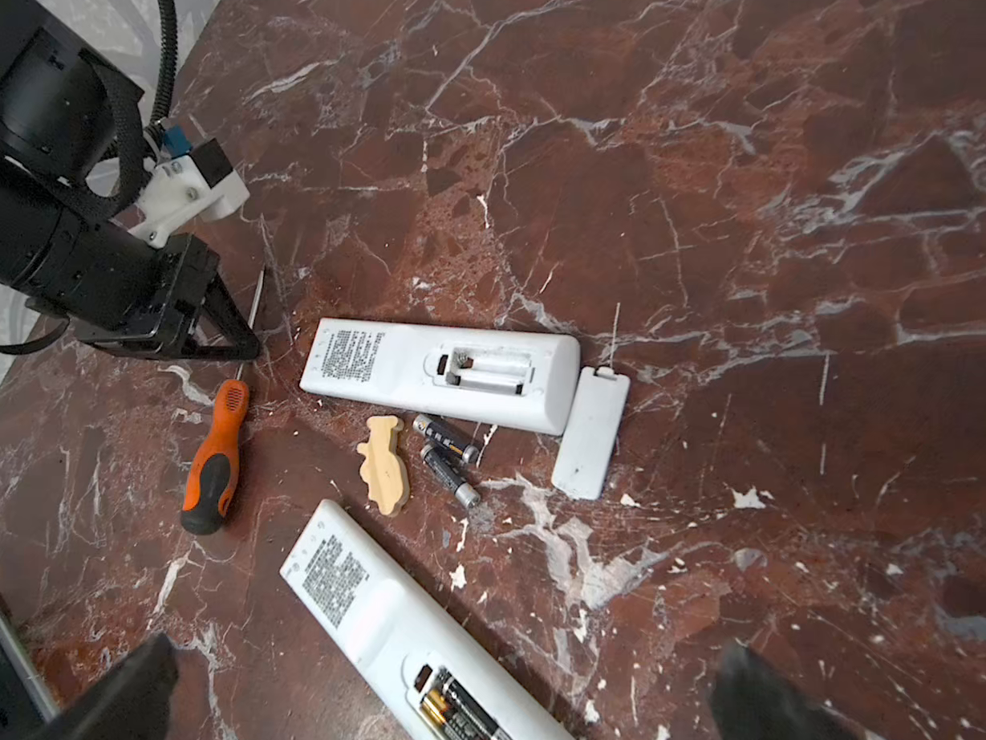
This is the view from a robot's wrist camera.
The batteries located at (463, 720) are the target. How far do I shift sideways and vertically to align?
right: 1.5 centimeters and down: 15.7 centimeters
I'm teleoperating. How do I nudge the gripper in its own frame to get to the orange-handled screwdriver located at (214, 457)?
left: 14.6 centimeters, down: 13.5 centimeters and forward: 24.3 centimeters
